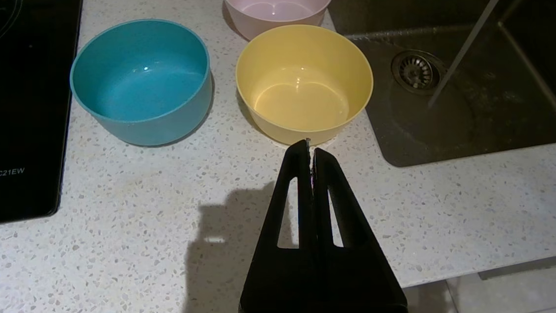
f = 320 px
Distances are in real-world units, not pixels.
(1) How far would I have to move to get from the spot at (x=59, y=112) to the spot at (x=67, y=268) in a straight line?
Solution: 5.9 inches.
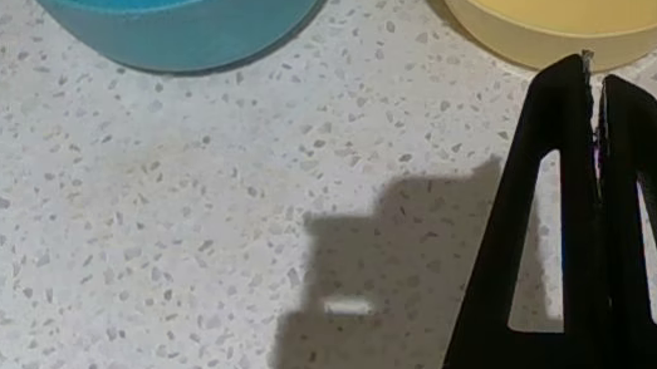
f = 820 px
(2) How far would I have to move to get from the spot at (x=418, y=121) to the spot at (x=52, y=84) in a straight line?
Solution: 5.3 inches.
